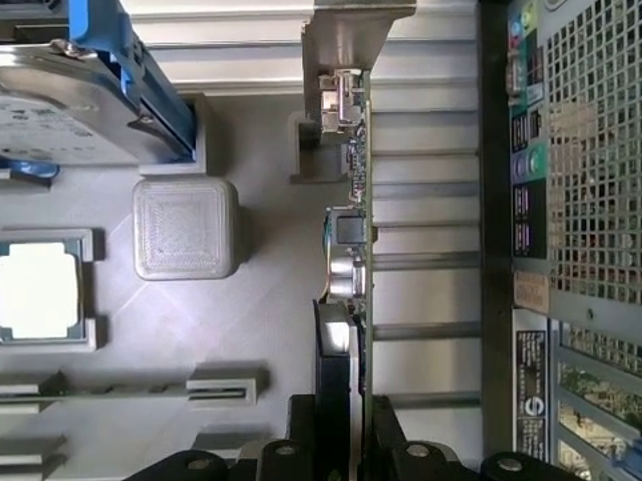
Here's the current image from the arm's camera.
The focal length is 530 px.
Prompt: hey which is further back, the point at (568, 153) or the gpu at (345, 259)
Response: The point at (568, 153).

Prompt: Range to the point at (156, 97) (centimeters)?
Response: About 19.0 cm.

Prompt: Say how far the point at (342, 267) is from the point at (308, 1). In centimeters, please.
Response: About 19.2 cm.

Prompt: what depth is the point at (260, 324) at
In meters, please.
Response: About 0.286 m.

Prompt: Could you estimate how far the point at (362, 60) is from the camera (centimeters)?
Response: About 16.2 cm.

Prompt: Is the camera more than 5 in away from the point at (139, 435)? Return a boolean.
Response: True

